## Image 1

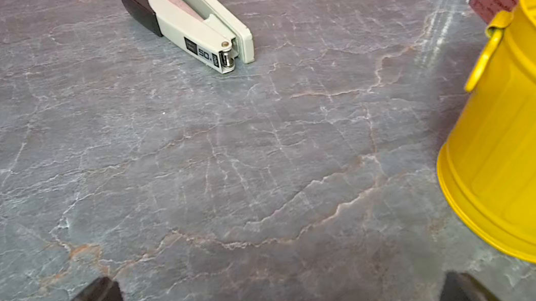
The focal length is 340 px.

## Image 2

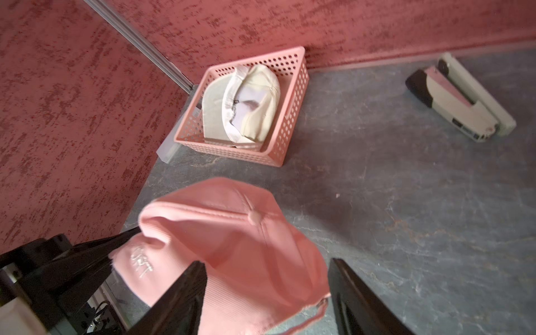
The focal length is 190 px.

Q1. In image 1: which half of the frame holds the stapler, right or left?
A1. Left.

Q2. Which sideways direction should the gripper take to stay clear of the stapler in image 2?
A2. Left.

